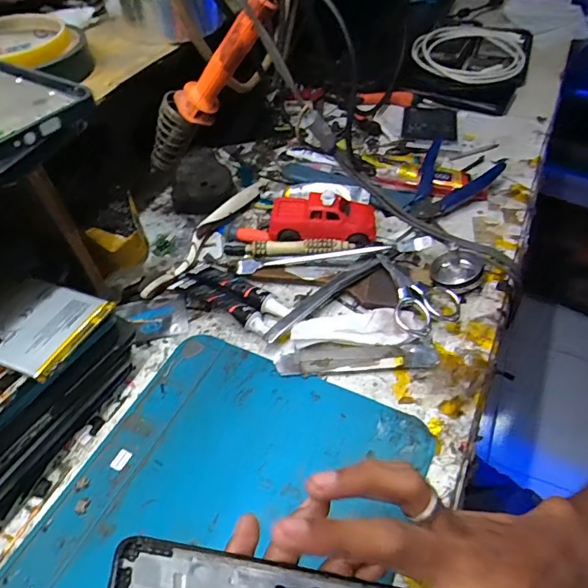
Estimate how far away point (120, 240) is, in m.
0.39
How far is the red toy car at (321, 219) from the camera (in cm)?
41.4
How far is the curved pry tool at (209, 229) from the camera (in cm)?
43.3
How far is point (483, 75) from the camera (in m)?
0.61
